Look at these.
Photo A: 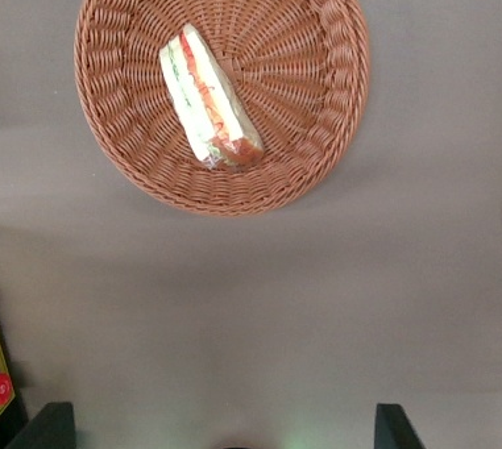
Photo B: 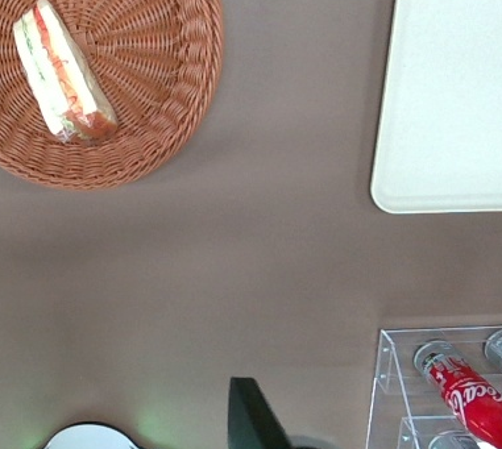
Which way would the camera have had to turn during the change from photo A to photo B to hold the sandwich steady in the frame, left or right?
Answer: left
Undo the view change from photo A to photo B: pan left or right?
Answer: left
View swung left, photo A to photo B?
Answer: no
